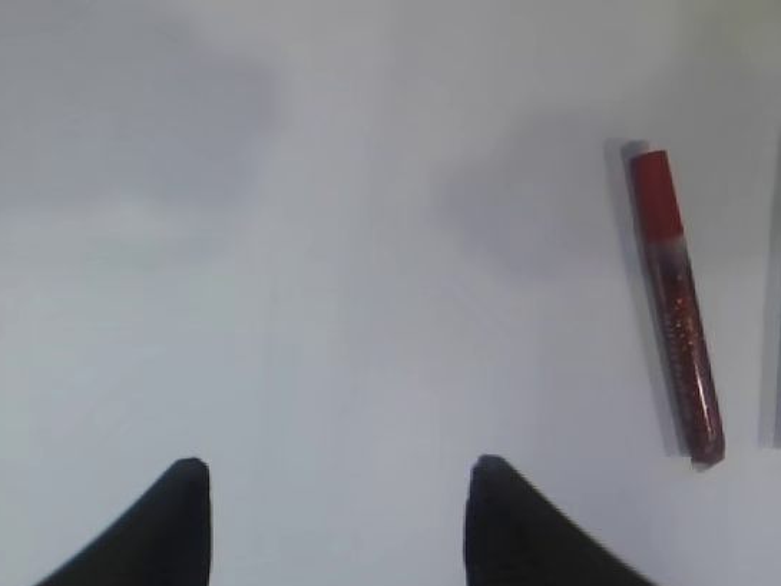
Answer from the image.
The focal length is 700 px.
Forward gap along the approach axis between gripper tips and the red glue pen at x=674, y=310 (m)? 0.155 m
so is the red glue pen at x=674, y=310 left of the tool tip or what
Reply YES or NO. NO
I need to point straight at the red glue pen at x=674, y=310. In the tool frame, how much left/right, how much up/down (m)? right: 0.129 m and down: 0.021 m
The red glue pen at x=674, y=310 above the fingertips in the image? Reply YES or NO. YES
